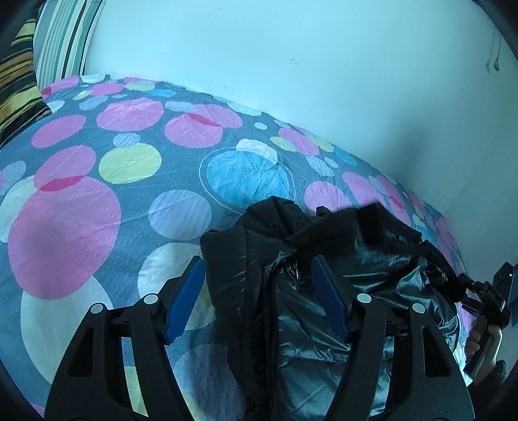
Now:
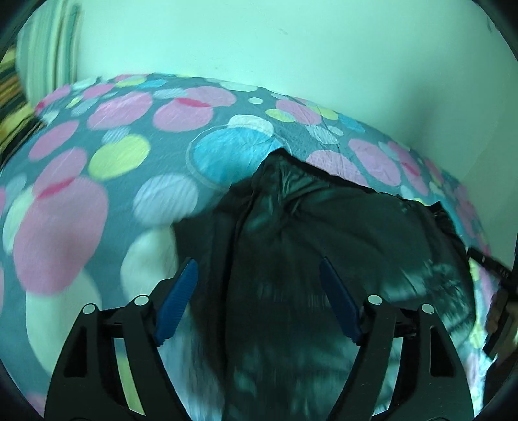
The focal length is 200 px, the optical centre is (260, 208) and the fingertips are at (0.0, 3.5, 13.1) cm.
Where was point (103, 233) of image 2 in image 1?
[117, 239]
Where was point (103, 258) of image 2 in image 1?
[116, 266]
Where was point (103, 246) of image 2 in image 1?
[117, 253]
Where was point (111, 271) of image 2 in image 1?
[126, 281]
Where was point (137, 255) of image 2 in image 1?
[154, 266]
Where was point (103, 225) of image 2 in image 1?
[116, 232]
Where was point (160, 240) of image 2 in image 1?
[177, 253]
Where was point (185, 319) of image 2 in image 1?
[204, 329]
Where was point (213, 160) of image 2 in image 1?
[224, 181]
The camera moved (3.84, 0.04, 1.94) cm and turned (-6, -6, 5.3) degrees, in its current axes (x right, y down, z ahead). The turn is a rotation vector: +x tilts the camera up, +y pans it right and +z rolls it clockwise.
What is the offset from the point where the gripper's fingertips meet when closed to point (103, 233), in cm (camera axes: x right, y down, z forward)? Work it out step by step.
Match in image 1: (117, 239)
Lens distortion: too large to triangulate
Depth by eye ≈ 15.9 cm
Right of the camera ≈ -16.2 cm
Down from the camera ≈ 2.5 cm
Offset = (right, down, depth) − fingertips = (-16.2, 2.5, 15.9) − (0.0, 3.5, 13.1) = (-16.2, -1.0, 2.8) cm
Between the fingers? no
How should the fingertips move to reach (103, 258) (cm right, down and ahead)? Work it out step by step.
Match in image 1: (116, 266)
Lens distortion: too large to triangulate
Depth by eye ≈ 14.3 cm
Right of the camera ≈ -15.1 cm
Down from the camera ≈ 4.8 cm
Offset = (right, down, depth) − fingertips = (-15.1, 4.8, 14.3) − (0.0, 3.5, 13.1) = (-15.1, 1.3, 1.2) cm
Between the fingers? no
